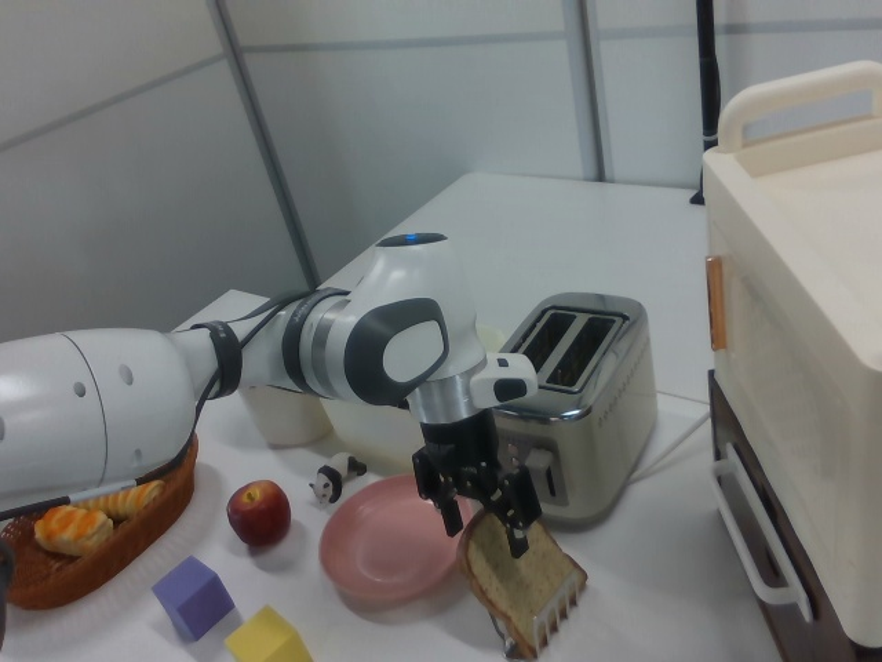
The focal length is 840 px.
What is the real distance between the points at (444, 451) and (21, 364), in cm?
41.5
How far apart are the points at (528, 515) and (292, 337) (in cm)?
29.5
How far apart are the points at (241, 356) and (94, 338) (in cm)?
19.7
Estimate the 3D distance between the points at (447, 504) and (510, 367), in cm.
19.4
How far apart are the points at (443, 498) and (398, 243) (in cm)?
29.4
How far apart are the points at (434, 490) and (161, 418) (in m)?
0.424
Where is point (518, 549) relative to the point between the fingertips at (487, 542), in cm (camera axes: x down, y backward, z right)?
-0.4, 4.2, 3.0
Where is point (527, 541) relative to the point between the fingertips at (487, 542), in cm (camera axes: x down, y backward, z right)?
-1.2, 4.2, 3.9
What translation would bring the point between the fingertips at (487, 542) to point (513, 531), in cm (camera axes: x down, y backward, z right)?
-2.4, 4.9, 2.4
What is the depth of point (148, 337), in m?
0.577
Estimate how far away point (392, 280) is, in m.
0.732
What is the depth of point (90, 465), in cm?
52.8
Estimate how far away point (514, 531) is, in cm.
84.8
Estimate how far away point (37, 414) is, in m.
0.502
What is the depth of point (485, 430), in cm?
82.3
